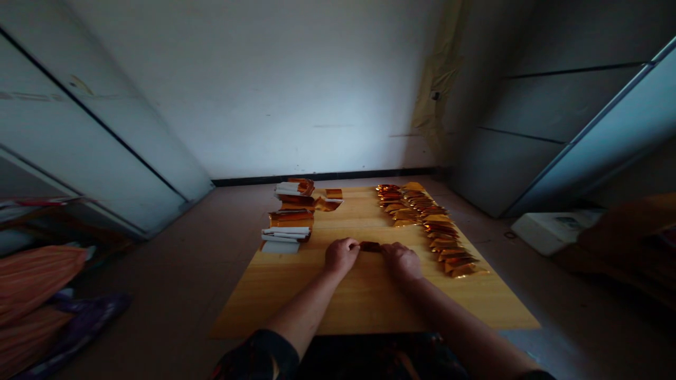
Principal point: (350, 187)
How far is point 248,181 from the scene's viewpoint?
1914mm

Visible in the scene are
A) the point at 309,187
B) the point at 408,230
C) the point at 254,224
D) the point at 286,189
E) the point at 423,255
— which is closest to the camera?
the point at 423,255

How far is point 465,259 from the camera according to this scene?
16.35 inches

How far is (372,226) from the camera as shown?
540mm

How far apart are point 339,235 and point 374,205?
0.204m

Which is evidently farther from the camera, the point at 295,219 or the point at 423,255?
the point at 295,219

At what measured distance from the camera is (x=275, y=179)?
6.366 feet

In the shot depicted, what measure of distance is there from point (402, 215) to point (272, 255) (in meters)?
0.421

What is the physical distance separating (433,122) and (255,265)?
173.4 centimetres

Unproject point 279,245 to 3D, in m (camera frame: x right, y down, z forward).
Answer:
(-0.200, 0.216, 0.466)

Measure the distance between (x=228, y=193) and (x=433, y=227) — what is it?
6.865 ft

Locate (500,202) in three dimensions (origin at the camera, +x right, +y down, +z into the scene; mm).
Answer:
(1022, 131, 1137)

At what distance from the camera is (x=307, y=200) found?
644mm

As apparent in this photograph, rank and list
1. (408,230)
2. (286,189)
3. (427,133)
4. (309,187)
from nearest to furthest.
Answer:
(408,230), (286,189), (309,187), (427,133)

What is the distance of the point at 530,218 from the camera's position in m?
1.011

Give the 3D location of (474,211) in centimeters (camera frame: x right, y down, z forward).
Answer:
(97.0, 24.9, 130.8)

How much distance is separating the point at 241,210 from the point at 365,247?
1.895m

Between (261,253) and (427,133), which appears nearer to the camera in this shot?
(261,253)

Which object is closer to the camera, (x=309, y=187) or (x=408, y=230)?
(x=408, y=230)

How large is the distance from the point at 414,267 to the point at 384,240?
132 millimetres

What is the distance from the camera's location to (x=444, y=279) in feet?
1.224

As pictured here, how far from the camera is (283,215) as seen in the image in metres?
0.548

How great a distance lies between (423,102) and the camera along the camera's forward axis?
1.334m
